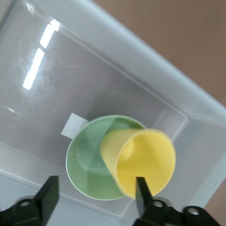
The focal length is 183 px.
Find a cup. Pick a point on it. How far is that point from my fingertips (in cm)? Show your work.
Where the fingertips would meet: pixel (97, 184), depth ≈ 16.4 cm
Cup: pixel (142, 157), depth ≈ 25.8 cm
Ahead = object depth - fingertip depth = 25.8 - 16.4 = 9.4 cm
Right of the fingertips ≈ 5.8 cm
Down from the fingertips ≈ -0.1 cm
Total distance = √(ahead² + right² + down²) = √(9.4² + 5.8² + (-0.1)²) = 11.0 cm
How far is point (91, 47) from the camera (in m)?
0.242
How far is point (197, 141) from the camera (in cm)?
26.5
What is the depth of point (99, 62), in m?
0.250
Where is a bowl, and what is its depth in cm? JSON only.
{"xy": [89, 160], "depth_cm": 28.2}
